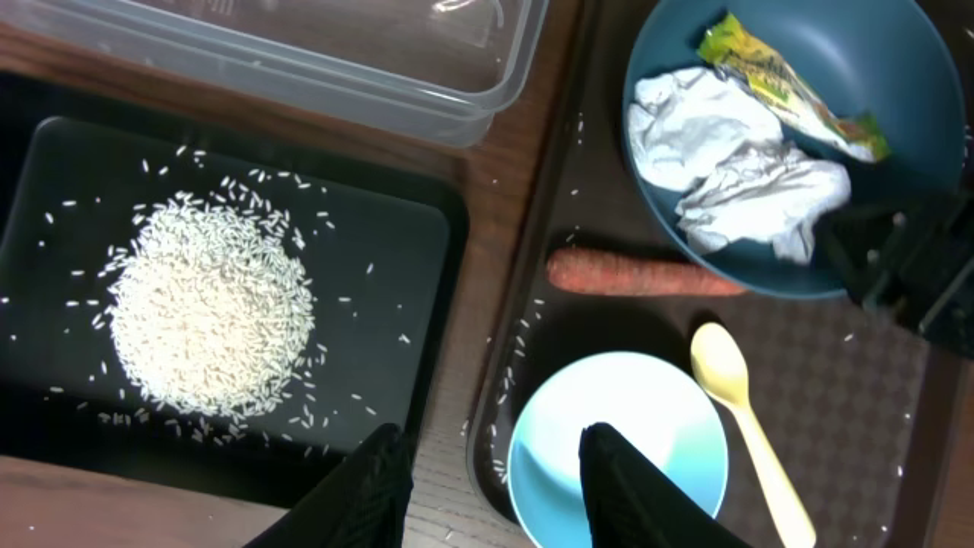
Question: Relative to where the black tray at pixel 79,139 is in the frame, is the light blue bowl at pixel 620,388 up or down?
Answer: Down

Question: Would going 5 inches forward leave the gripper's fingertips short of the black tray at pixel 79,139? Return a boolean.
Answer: True

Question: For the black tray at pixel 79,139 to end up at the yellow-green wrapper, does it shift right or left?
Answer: Right

